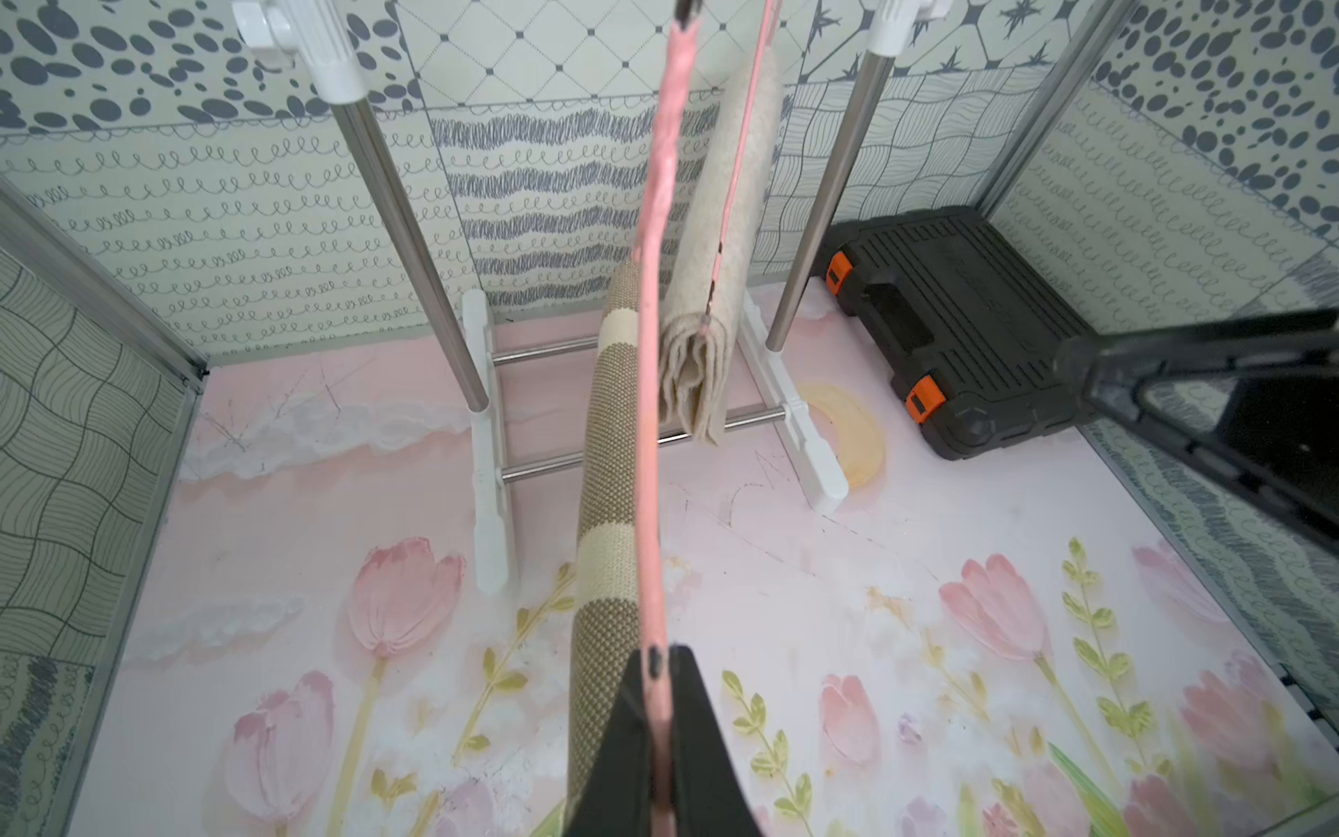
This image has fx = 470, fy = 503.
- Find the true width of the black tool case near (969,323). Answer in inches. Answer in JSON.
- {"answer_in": 14.3}
